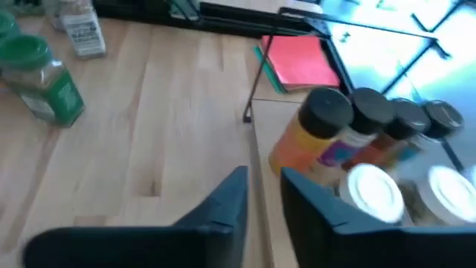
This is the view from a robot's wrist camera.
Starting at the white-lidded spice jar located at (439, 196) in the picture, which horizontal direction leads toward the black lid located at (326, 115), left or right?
left
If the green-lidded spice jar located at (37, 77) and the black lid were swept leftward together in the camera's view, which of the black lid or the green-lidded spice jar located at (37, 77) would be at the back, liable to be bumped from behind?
the black lid
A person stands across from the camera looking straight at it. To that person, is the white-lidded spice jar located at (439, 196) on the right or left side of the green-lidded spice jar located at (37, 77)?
left
